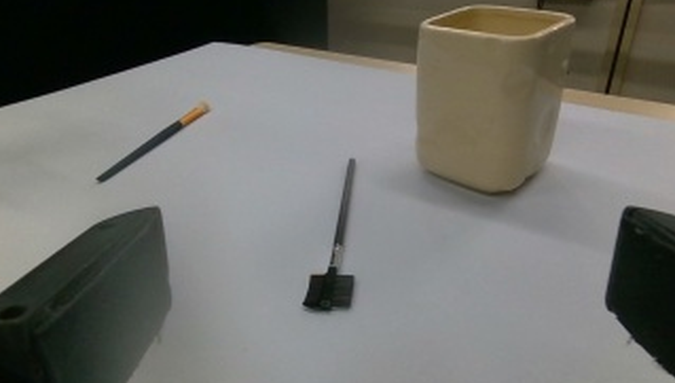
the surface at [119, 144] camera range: 43.3 cm
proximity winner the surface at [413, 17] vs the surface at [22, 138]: The surface at [22, 138]
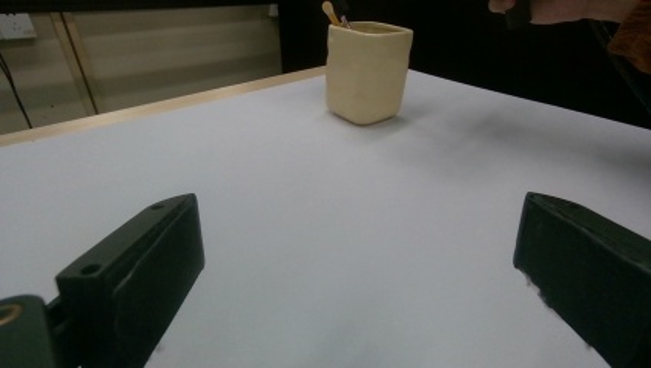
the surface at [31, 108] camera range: 115.5 cm
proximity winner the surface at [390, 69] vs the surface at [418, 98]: The surface at [390, 69]
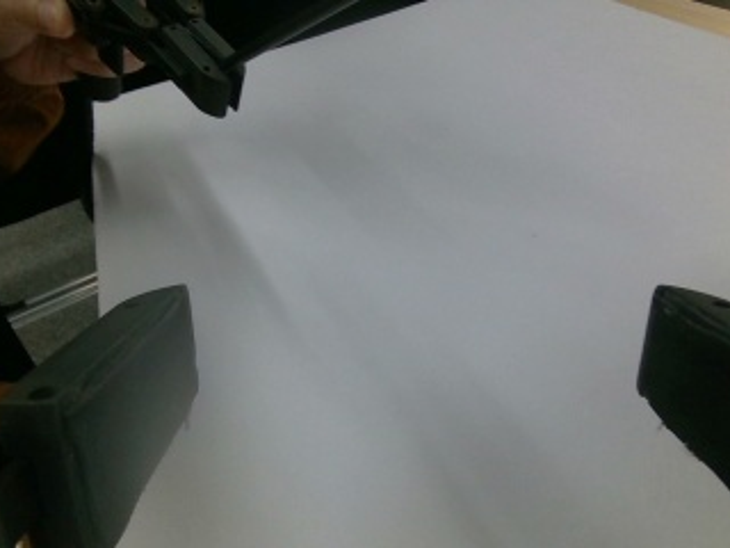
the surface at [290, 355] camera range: 24.0 cm
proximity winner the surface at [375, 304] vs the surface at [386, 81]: The surface at [375, 304]
